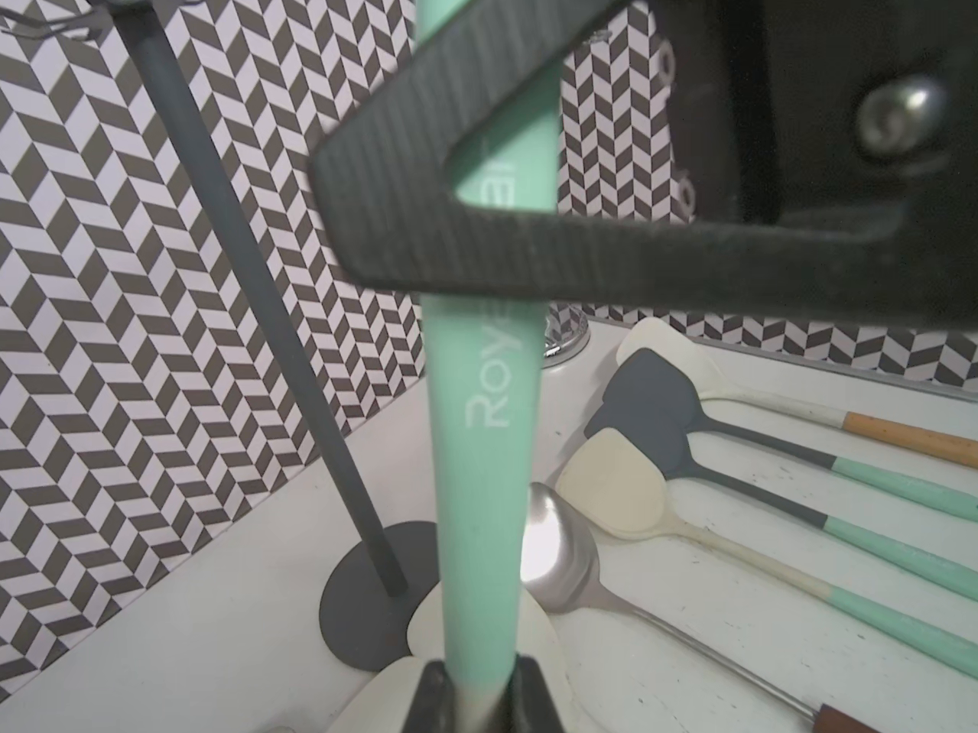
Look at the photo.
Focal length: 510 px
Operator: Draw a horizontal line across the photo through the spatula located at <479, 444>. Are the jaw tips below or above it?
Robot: below
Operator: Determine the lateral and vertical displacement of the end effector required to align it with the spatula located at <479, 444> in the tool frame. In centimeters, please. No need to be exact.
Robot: right by 0 / up by 5
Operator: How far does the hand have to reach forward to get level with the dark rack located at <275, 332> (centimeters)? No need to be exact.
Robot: 23
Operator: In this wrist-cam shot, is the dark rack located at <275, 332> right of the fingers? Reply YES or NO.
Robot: NO
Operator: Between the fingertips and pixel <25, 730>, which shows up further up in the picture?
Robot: the fingertips
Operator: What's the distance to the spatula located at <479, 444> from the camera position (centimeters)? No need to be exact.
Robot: 7
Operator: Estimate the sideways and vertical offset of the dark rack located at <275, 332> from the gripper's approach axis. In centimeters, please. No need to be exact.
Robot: left by 11 / down by 3
